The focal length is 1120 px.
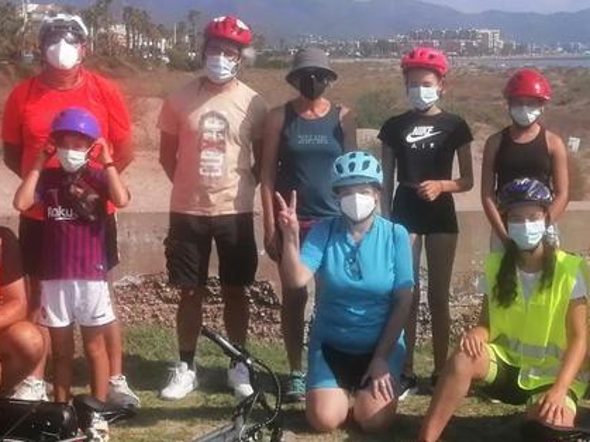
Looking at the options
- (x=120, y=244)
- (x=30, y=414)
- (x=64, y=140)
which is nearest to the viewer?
(x=30, y=414)

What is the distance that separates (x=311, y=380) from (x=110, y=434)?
1.07 m

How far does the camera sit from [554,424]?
486 cm

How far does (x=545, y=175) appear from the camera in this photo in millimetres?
5675

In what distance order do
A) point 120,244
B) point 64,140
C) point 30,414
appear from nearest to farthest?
1. point 30,414
2. point 64,140
3. point 120,244

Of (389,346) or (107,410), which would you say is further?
(389,346)

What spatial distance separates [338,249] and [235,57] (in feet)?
3.97

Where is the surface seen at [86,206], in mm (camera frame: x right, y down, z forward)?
(-1003, -74, 5455)

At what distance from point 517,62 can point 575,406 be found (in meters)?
67.8

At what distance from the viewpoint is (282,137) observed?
19.2ft

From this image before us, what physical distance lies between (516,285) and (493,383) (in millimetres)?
469

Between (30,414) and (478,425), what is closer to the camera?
(30,414)

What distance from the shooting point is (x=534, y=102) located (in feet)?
18.6

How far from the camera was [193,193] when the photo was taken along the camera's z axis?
19.2 feet

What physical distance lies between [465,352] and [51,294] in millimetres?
2014

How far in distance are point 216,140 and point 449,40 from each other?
6326 cm

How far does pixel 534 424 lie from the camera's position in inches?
208

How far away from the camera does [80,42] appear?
573 cm

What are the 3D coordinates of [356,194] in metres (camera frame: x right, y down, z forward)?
(0.30, -0.13, 5.32)

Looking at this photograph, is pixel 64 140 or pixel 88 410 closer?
pixel 88 410

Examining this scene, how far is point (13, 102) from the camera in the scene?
575 cm

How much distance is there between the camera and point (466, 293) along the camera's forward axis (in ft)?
27.2

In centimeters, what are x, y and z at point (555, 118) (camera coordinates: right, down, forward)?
(869, -340, 3704)
